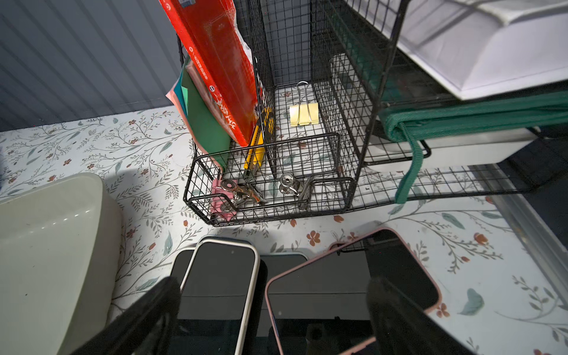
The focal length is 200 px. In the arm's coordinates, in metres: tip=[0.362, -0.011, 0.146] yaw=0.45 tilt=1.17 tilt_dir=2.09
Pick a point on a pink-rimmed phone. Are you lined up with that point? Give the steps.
Pink-rimmed phone: pixel (323, 295)
Spot straight below the gripper: (297, 321)
Offset right in the image ≈ 0.028 m
Offset up in the image ≈ 0.022 m
Image right, in the arm's axes = (cos(yaw), sin(yaw)) = (cos(0.45), sin(0.45)) = (0.900, 0.435)
Image up, in the arm's axes = (-sin(yaw), cos(yaw)) = (-0.435, 0.900)
Move = offset right × image right + offset up × image up = 0.028 × (0.900, 0.435) + 0.022 × (-0.435, 0.900) = (0.016, 0.032) m
Goal = tip + move = (0.362, -0.011) + (0.016, 0.032) = (0.378, 0.021) m
Length of the move = √(0.016² + 0.032²) = 0.036 m
Lined up (within 0.02 m)? 0.036 ≥ 0.02, so no
